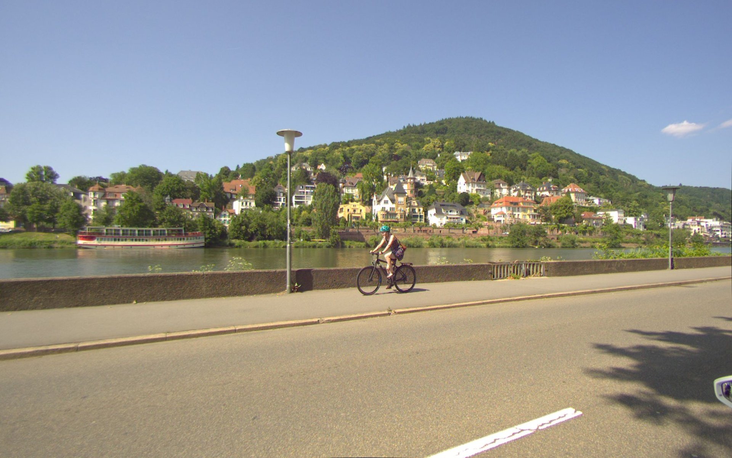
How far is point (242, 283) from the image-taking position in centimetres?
912

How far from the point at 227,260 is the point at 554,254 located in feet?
46.9

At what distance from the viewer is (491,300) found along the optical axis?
9106mm

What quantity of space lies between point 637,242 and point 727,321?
19.6 meters

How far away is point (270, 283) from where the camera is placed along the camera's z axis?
31.0ft

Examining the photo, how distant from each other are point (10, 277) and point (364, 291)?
7.13 meters

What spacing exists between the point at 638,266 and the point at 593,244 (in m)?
2.53

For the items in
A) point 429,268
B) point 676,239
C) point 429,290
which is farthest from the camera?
point 676,239

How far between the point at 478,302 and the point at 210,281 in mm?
6326

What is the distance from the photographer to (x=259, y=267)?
9654mm

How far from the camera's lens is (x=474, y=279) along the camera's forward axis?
12.5m

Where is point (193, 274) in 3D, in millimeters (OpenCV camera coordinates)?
(-3994, 941, 8552)

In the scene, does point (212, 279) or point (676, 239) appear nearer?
point (212, 279)

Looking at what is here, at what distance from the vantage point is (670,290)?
11.6 m

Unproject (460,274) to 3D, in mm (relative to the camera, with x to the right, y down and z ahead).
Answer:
(3105, 1408, 12745)

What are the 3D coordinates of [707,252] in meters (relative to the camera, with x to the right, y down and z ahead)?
(22.74, 1.31, 25.17)

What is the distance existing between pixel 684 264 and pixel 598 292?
602 inches

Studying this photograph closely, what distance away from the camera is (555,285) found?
1158 cm

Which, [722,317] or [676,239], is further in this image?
[676,239]

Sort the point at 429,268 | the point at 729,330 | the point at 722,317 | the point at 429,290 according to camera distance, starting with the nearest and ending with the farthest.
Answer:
1. the point at 729,330
2. the point at 722,317
3. the point at 429,290
4. the point at 429,268

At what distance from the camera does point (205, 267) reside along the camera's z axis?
9723 mm

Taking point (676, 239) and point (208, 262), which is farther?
point (676, 239)

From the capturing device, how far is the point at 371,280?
31.6ft
